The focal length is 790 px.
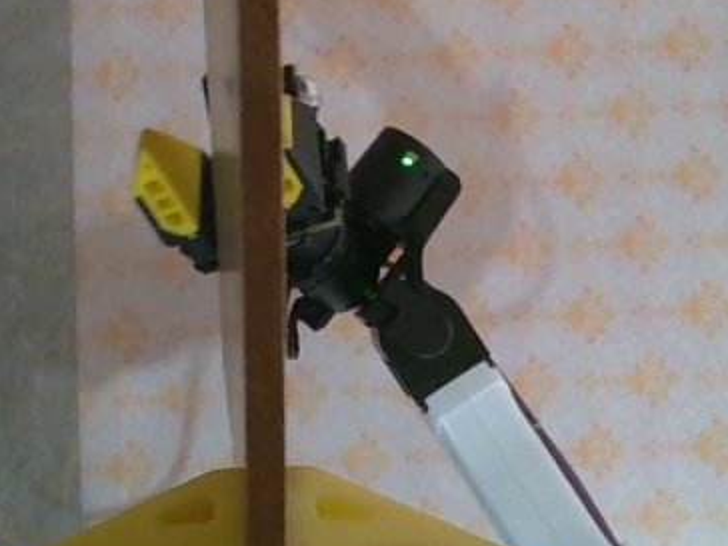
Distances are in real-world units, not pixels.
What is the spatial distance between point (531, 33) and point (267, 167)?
0.86m

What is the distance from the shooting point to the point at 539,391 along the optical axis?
0.86 m

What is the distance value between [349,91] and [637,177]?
12.62 inches

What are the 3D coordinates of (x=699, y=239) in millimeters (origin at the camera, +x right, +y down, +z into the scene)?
(352, -38, 875)

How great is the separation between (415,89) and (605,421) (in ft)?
1.33

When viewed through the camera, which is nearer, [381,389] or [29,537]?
[29,537]

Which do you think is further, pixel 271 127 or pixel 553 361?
pixel 553 361

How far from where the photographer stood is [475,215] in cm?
85.6

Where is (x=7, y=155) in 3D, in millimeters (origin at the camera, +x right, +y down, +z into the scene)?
(-275, -91, 575)

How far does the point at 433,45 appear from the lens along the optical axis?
85.1 cm

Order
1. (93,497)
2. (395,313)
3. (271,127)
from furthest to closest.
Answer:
1. (93,497)
2. (395,313)
3. (271,127)

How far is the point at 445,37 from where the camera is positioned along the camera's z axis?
0.85 metres

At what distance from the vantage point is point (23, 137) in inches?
24.09

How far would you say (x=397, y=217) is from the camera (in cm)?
52.8

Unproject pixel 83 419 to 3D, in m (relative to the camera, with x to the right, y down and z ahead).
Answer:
(-0.298, 0.155, 0.818)

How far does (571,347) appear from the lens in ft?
2.84

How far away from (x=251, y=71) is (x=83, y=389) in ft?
2.71

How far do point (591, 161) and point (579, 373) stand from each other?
0.739ft

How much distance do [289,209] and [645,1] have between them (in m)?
0.62

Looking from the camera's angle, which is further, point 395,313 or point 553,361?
point 553,361

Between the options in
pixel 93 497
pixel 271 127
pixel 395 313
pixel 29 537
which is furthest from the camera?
pixel 93 497

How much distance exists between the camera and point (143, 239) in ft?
2.70

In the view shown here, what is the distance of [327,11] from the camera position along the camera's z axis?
842 mm
